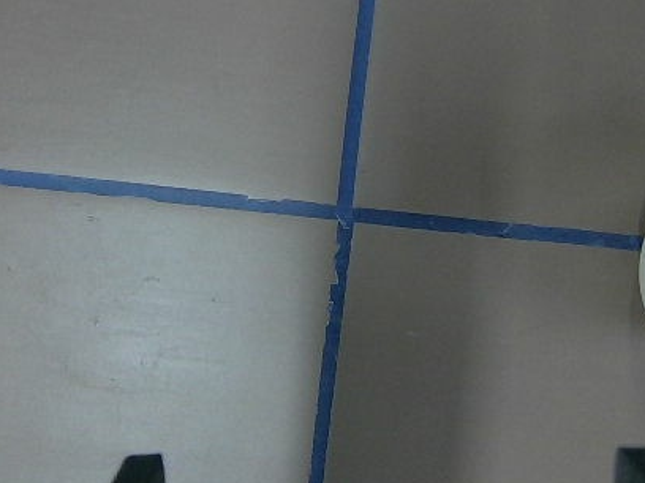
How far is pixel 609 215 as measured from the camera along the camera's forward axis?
470 millimetres

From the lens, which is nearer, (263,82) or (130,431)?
(263,82)

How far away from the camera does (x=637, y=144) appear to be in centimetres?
46.3

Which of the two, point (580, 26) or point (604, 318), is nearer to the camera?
point (580, 26)

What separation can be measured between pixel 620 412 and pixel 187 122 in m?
0.34

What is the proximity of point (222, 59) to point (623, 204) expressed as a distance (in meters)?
0.27

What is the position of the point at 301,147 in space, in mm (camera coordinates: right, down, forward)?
(-13, -59, 459)

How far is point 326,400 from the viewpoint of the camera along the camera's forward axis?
48.5cm

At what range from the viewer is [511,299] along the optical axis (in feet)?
1.57

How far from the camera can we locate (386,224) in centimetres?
46.8

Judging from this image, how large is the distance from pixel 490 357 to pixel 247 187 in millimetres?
193

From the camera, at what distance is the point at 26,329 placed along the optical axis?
18.63 inches

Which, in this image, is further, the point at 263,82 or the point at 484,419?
the point at 484,419

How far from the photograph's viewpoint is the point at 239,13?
446 mm

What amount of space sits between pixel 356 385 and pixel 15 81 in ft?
0.95

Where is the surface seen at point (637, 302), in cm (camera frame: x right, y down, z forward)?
(20.6, 4.0, 48.0)

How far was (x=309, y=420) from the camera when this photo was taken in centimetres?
48.7

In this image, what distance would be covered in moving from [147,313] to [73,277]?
0.171 ft

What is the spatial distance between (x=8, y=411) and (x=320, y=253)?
0.23m

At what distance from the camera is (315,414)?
0.49 meters

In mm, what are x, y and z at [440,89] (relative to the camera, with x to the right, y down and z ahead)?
(74, -96, 455)
